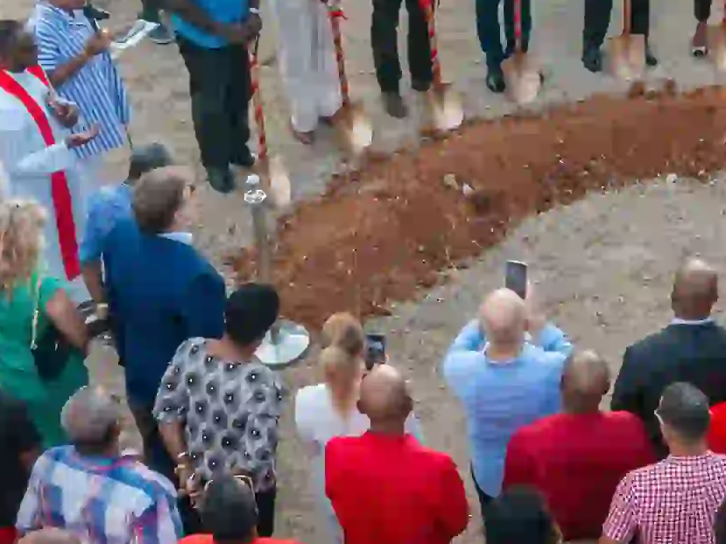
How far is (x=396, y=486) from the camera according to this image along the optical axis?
18.1 feet

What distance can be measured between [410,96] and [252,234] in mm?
1625

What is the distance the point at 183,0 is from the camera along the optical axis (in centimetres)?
892

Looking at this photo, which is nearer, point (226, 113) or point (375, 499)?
point (375, 499)

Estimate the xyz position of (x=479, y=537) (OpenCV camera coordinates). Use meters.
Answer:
(0.48, 1.08, 7.32)

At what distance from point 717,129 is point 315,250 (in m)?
2.49

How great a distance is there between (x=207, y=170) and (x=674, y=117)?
8.68 ft

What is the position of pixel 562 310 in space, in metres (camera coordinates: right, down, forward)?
(0.98, 0.19, 8.79)

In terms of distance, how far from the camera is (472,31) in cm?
1101

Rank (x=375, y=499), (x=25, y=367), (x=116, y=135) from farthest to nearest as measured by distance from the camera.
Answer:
(x=116, y=135) > (x=25, y=367) > (x=375, y=499)

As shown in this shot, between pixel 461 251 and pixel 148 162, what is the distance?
2.46 metres

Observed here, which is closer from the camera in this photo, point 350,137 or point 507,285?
point 507,285

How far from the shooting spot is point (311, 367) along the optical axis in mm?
8412

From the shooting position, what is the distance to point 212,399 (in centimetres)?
601

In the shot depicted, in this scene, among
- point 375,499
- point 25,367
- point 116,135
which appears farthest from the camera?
point 116,135

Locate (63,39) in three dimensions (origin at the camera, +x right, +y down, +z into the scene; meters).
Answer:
(-1.35, -1.05, 8.17)

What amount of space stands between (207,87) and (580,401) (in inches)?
167

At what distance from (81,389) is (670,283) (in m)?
3.95

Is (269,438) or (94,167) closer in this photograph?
(269,438)

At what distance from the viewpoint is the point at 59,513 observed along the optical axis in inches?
222

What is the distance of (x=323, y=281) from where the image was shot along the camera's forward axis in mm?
9019

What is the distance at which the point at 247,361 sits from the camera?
6037 millimetres

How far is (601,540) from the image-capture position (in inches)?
217
